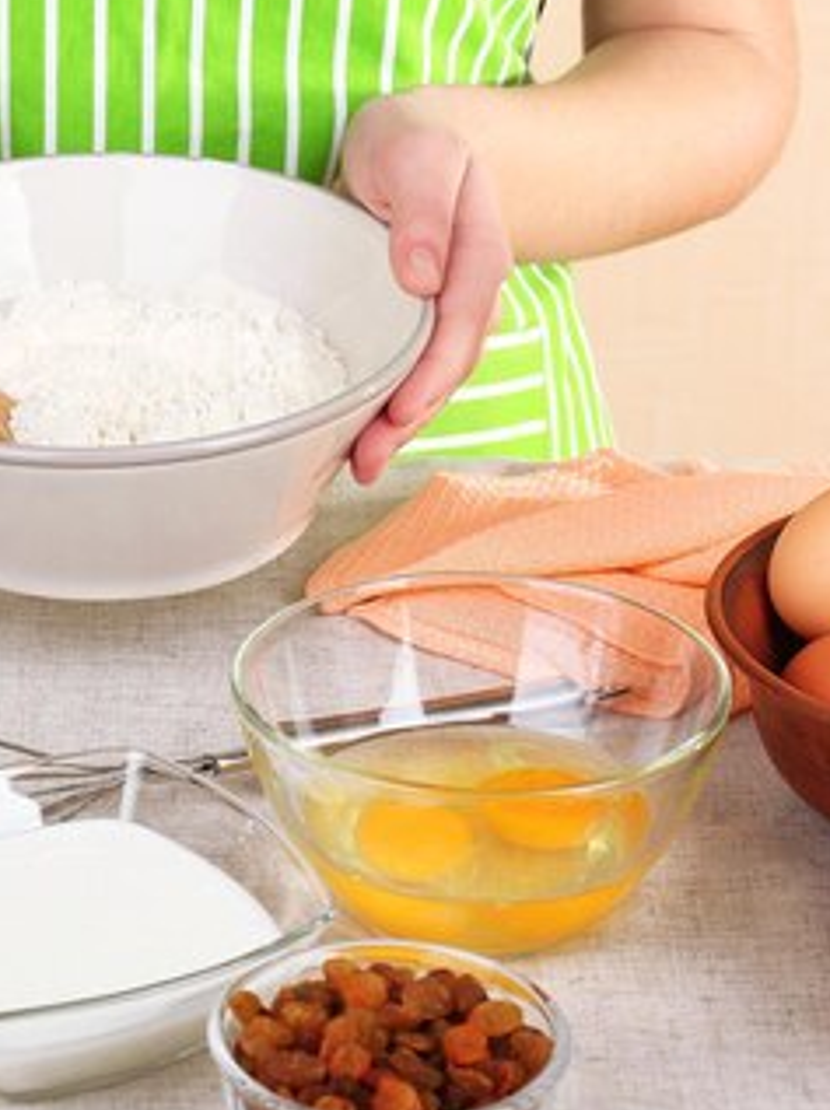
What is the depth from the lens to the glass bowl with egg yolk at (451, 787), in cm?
112.6
